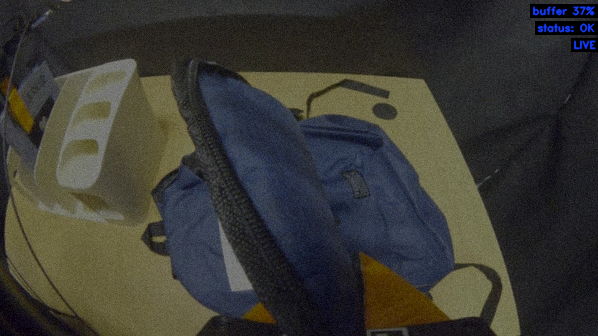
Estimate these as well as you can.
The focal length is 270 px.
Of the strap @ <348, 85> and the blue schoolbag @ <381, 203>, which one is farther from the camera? Given the blue schoolbag @ <381, 203> and the strap @ <348, 85>, the farther one from the lens is the strap.
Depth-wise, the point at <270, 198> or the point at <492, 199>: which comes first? Of the point at <492, 199> and the point at <270, 198>, the one nearer the lens is the point at <270, 198>.
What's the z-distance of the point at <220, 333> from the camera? The camera sees the point at <220, 333> at a depth of 7.0 centimetres.
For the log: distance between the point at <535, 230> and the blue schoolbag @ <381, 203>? The vector from the point at <535, 230> to the blue schoolbag @ <381, 203> has a length of 63.7 centimetres.
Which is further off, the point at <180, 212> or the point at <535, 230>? Of the point at <180, 212> and the point at <535, 230>, the one with the larger depth is the point at <535, 230>.
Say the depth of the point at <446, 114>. The camera sees the point at <446, 114> at a depth of 69.7 centimetres.
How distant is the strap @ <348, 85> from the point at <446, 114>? The 3D distance between the point at <446, 114> and the strap @ <348, 85> comes to 31.8 centimetres.
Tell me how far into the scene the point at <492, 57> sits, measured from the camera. The z-distance from the camera to the point at <492, 57> is 50.1 centimetres.
